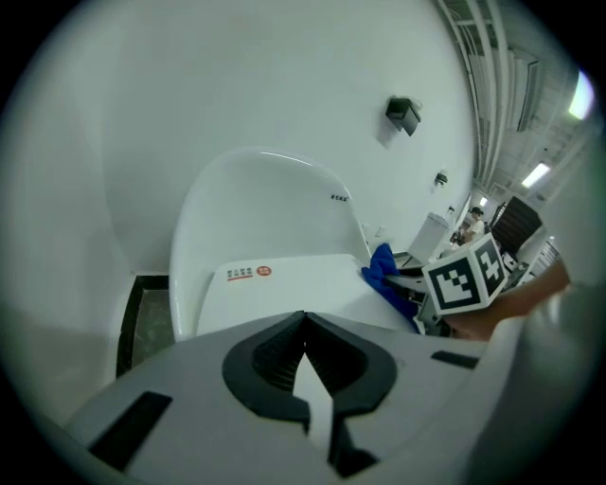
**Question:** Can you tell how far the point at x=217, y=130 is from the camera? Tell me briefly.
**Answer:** The camera sees the point at x=217, y=130 at a depth of 32.6 centimetres.

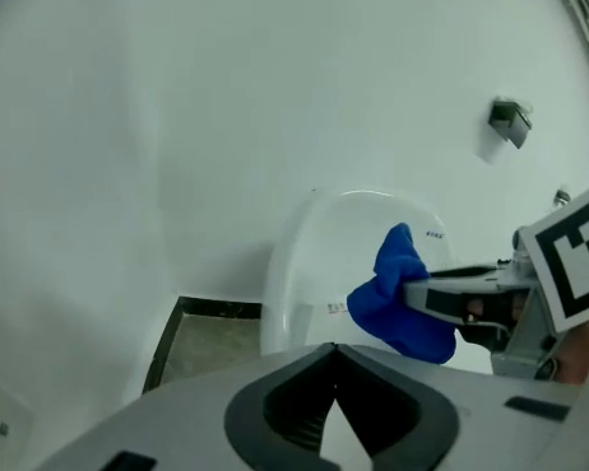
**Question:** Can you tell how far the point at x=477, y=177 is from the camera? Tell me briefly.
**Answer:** The camera sees the point at x=477, y=177 at a depth of 56.1 centimetres.

